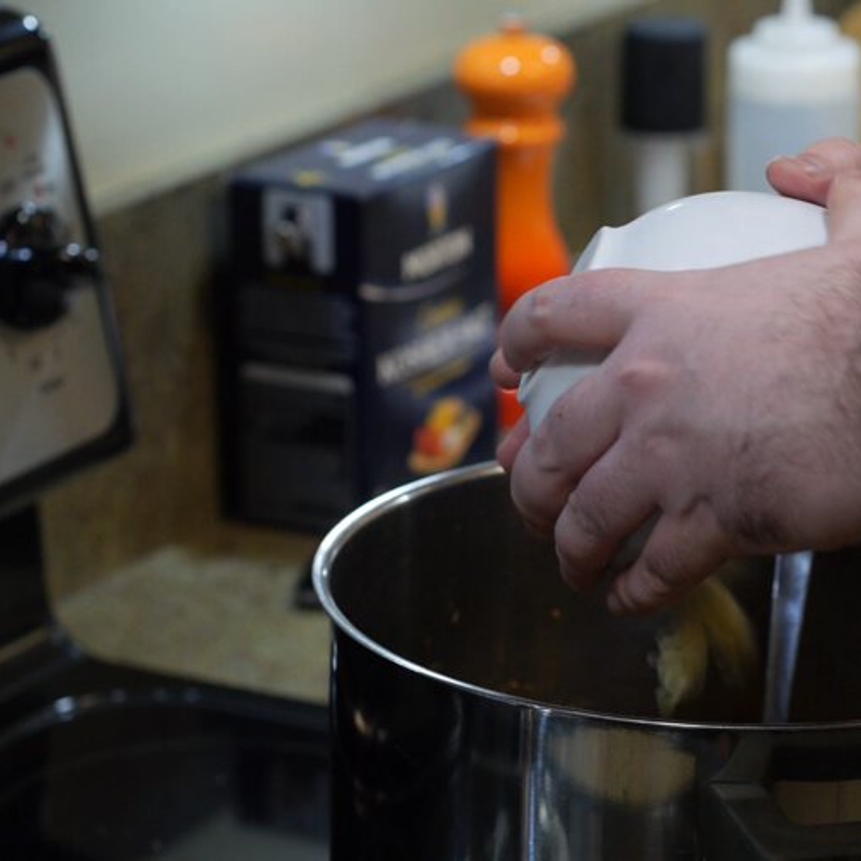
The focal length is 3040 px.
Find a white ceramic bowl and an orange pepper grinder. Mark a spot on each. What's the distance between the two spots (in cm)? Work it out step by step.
White ceramic bowl: pixel (676, 252), depth: about 98.6 cm
Orange pepper grinder: pixel (523, 155), depth: about 163.3 cm
Gap in the image plane: about 13.1 cm
Depth gap = 163.3 - 98.6 = 64.7 cm
Distance = sqrt(gap in the image plane^2 + depth gap^2) = sqrt(13.1^2 + 64.7^2) = 66.0 cm
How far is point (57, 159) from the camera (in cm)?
124.3
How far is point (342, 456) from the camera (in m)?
1.439
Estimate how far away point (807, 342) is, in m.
0.923
